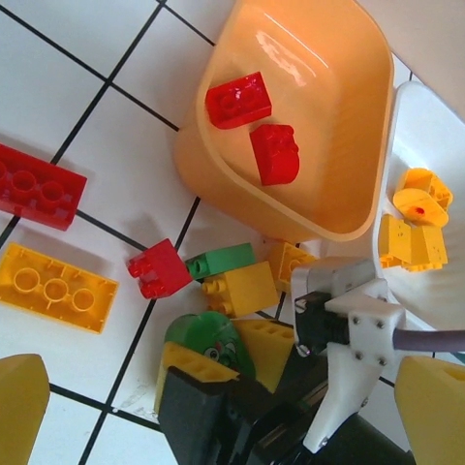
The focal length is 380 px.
To move the orange tray near (334, 87) toward the middle of the image, do I slide it right or left?
Answer:
Left.
For someone behind the camera facing the same way, is the long red brick near (17, 180) on their right-hand side?
Answer:
No.
